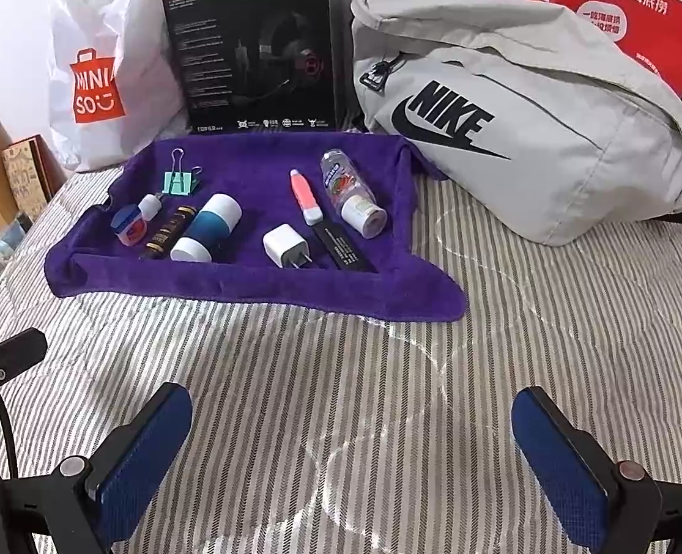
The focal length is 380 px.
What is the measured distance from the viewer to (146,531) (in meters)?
0.185

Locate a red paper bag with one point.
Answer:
(633, 16)

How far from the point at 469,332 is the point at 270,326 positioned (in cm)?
15.3

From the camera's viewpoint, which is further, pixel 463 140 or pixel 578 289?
pixel 463 140

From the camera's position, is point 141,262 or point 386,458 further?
point 141,262

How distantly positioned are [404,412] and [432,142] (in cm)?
25.7

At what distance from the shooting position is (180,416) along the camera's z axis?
0.322 feet

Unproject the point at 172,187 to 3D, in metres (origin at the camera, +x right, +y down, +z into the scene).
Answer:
(-0.197, -0.104, 0.399)

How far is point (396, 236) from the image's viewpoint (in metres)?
0.297

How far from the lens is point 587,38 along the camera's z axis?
0.230 metres

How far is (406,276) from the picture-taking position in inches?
10.38

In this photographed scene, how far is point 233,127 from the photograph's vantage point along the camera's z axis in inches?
18.76

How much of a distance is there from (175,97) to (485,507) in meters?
0.563

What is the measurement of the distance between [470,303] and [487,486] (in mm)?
144

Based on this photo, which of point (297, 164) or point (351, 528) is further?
point (297, 164)

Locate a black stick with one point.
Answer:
[345,245]

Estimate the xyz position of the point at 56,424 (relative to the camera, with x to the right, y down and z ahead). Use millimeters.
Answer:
(-241, 122, 232)

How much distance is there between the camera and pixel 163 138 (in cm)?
46.5

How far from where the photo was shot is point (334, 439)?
22.9cm
